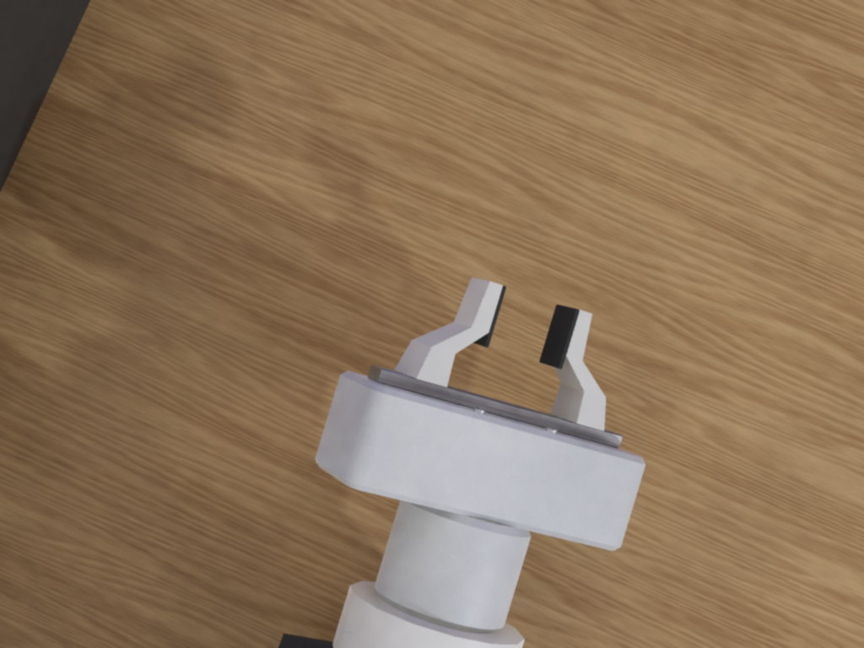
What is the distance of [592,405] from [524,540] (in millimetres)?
64

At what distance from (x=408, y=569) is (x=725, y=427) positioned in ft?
0.635

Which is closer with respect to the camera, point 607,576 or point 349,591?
point 349,591

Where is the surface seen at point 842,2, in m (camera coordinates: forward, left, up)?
(0.699, -0.201, 0.157)

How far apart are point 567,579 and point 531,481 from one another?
4.72 inches

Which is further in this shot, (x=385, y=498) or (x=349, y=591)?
(x=385, y=498)

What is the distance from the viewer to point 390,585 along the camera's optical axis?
22.73 inches

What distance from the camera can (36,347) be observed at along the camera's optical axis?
686 mm

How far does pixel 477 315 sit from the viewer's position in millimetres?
575

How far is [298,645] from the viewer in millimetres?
588

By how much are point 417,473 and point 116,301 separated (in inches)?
8.20

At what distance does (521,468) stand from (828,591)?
0.647 feet

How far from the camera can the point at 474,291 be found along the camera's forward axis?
58.5cm

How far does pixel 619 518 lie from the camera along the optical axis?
0.595 metres

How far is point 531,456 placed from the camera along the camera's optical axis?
57.5 centimetres

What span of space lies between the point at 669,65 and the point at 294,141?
187 millimetres

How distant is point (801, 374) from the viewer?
2.251 feet

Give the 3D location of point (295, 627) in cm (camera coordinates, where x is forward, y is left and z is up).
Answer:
(67.7, 6.5, -14.4)

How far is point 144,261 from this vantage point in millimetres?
689

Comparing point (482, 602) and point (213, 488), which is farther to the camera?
point (213, 488)

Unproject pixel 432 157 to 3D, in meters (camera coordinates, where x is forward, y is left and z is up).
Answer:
(0.693, 0.000, 0.081)
